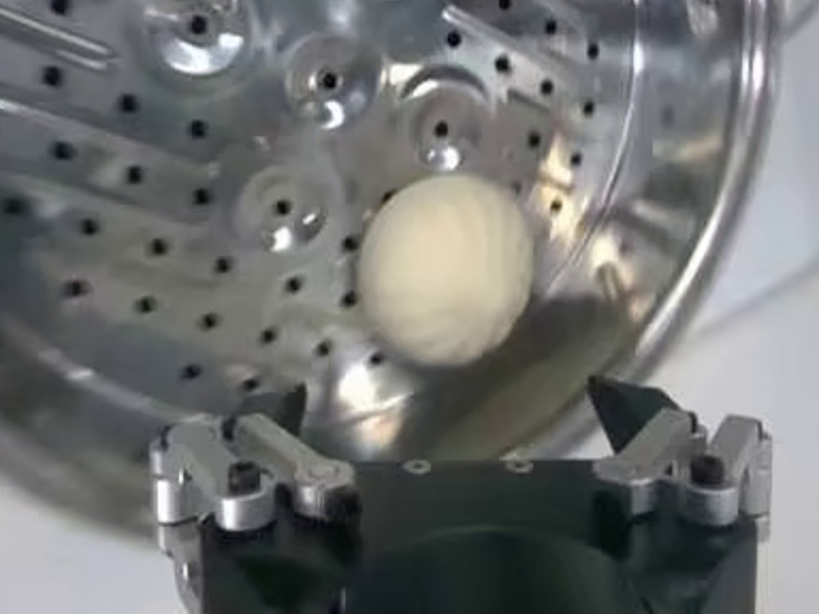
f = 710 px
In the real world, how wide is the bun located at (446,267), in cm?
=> 7.1 cm.
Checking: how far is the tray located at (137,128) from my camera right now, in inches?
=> 9.7 in.
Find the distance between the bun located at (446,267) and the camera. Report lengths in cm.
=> 26.8 cm.
